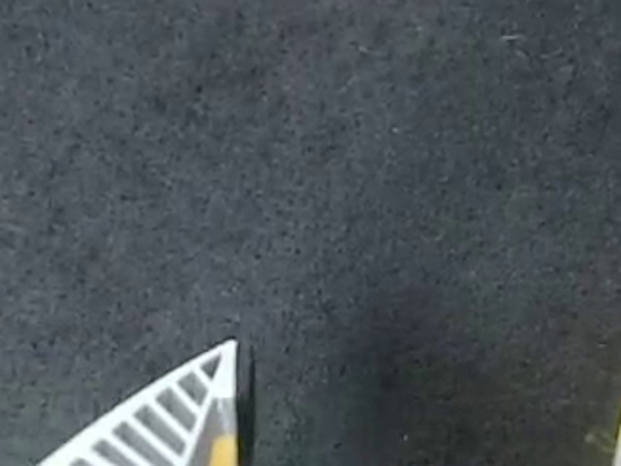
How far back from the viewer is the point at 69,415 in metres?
0.154

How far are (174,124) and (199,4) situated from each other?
2.2cm

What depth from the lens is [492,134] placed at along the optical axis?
15.3 cm

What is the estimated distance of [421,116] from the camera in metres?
0.153

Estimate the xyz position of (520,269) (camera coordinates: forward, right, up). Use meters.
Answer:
(0.152, 0.037, -0.006)

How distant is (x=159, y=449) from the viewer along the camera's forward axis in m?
0.103

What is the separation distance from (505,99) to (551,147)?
1.1cm

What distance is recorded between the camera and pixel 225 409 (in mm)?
115

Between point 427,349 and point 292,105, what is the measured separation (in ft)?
0.162

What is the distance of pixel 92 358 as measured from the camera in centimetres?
15.5

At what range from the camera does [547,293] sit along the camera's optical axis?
0.151 meters

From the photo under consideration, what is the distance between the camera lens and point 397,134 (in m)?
0.154

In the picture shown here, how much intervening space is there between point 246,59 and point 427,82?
3.3 cm

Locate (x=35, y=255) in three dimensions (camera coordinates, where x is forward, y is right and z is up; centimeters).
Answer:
(15.6, -5.0, -0.4)

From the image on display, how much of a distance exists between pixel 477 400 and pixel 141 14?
91 millimetres

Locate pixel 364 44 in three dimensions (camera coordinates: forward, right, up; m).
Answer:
(0.155, 0.010, 0.034)

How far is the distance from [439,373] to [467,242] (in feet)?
0.077

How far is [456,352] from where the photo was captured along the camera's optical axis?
5.97 inches
